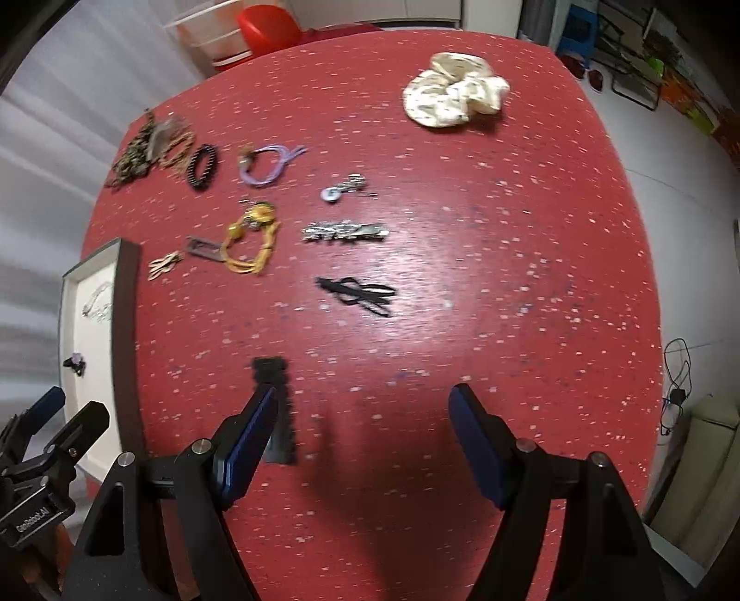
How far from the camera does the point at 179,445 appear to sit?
8.19 inches

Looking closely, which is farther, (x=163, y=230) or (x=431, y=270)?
(x=163, y=230)

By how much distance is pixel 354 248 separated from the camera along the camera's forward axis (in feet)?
0.662

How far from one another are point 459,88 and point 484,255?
0.147m

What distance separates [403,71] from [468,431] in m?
0.334

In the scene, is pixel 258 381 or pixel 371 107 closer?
pixel 258 381

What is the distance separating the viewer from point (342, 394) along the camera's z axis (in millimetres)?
189

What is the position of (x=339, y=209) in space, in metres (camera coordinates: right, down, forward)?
(-0.017, -0.081, 0.208)

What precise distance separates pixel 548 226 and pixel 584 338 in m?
0.089

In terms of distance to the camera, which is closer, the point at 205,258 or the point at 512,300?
the point at 512,300

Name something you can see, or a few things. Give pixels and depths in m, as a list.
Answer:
- cream scrunchie (453, 90): 0.174 m
- comb clip (272, 370): 0.194 m

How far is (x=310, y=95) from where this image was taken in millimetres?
237

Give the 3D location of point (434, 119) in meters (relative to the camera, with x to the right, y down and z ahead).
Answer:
(0.062, -0.167, 0.195)

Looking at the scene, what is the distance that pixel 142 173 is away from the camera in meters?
0.264

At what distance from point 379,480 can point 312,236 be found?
0.603ft

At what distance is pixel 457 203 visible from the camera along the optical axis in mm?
193

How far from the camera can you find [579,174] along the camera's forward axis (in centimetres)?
17.8

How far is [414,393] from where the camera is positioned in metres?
0.181
